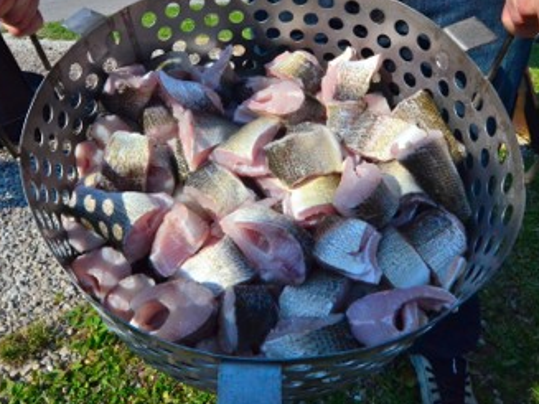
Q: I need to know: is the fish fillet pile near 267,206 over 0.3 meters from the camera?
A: Yes.
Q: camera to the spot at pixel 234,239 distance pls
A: Approximately 0.558 meters.
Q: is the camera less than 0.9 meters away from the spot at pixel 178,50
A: Yes.
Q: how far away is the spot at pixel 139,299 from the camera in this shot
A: Approximately 0.486 meters.
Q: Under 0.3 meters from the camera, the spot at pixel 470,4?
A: No.
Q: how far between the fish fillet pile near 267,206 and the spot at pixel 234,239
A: Approximately 0.045 meters.
